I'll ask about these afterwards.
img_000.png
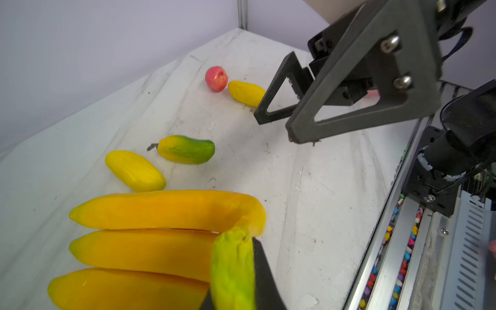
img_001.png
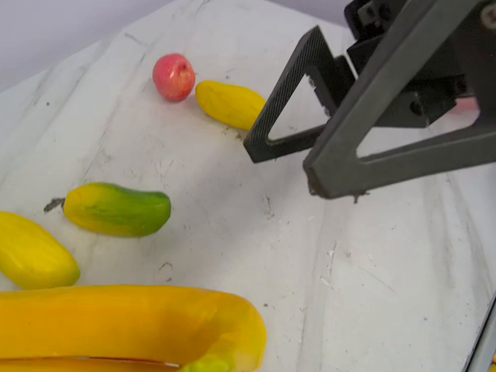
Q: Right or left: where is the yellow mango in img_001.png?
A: left
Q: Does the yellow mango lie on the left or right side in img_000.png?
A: left
